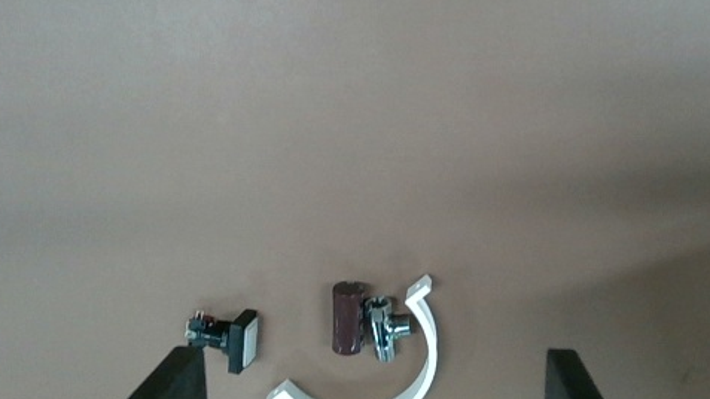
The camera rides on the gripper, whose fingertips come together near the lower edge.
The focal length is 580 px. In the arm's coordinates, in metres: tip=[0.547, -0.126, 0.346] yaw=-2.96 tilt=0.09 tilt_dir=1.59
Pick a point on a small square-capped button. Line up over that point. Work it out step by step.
Small square-capped button: at (235, 338)
Going straight down, the gripper lands at: (405, 161)
Gap right in the picture ≈ -0.156 m
Gap up in the picture ≈ -0.156 m
Picture right, in the arm's axes = (cos(yaw), sin(yaw)) = (cos(-2.96), sin(-2.96)) = (-0.984, -0.181)
Picture up, in the arm's axes = (-sin(yaw), cos(yaw)) = (0.181, -0.984)
Move = gap right × picture right + gap up × picture up = -0.156 × (-0.984, -0.181) + (-0.156) × (0.181, -0.984) = (0.125, 0.182) m
Target = tip + move = (0.547, -0.126) + (0.125, 0.182) = (0.672, 0.056) m
Length of the move = √(0.125² + 0.182²) = 0.221 m
Lined up before the move (within 0.02 m)? 0.221 ≥ 0.02, so no
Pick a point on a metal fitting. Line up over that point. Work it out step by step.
Metal fitting: at (384, 326)
Going straight down, the gripper lands at: (405, 161)
Gap right in the picture ≈ -0.022 m
Gap up in the picture ≈ -0.152 m
Picture right, in the arm's axes = (cos(yaw), sin(yaw)) = (cos(-2.96), sin(-2.96)) = (-0.984, -0.181)
Picture up, in the arm's axes = (-sin(yaw), cos(yaw)) = (0.181, -0.984)
Move = gap right × picture right + gap up × picture up = -0.022 × (-0.984, -0.181) + (-0.152) × (0.181, -0.984) = (-0.006, 0.154) m
Target = tip + move = (0.547, -0.126) + (-0.006, 0.154) = (0.541, 0.028) m
Length of the move = √((-0.006)² + 0.154²) = 0.154 m
Lined up before the move (within 0.02 m)? 0.154 ≥ 0.02, so no
